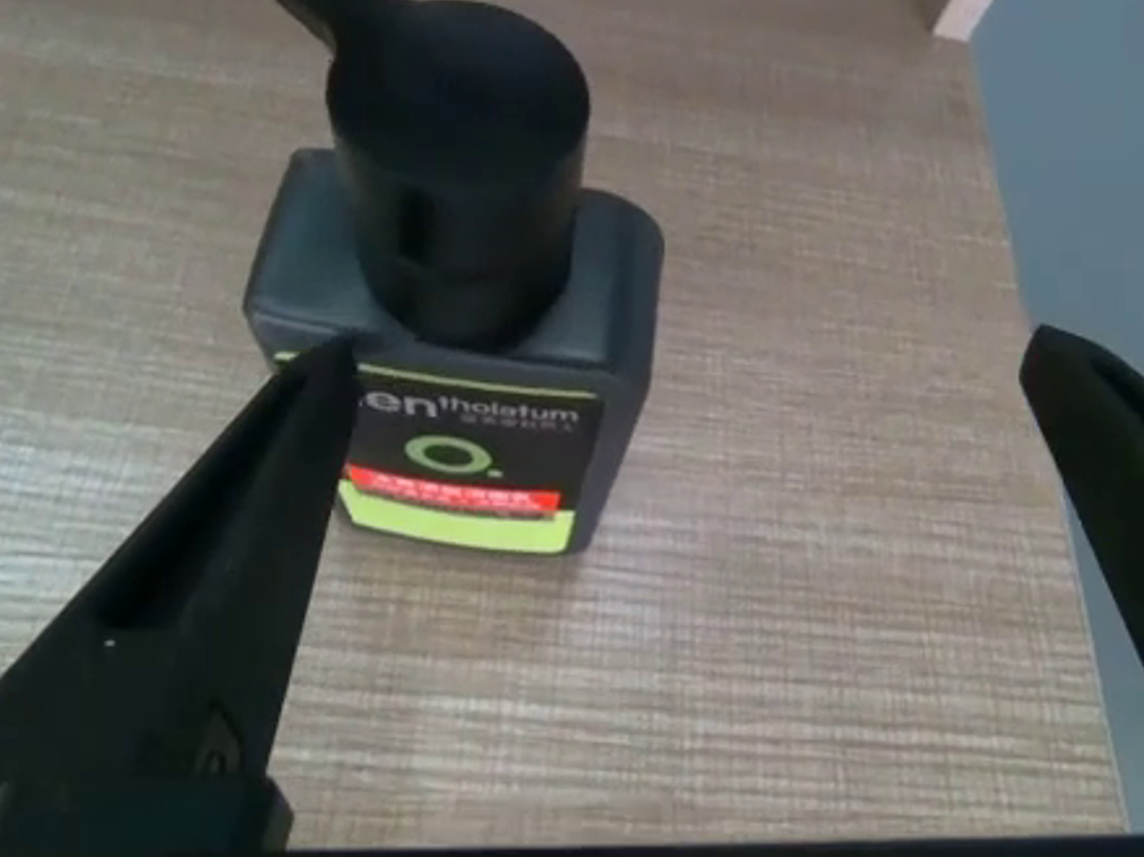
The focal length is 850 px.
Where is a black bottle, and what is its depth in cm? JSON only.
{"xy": [446, 251], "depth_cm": 10.4}
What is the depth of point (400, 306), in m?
0.12
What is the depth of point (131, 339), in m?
0.22
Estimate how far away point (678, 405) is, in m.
0.24
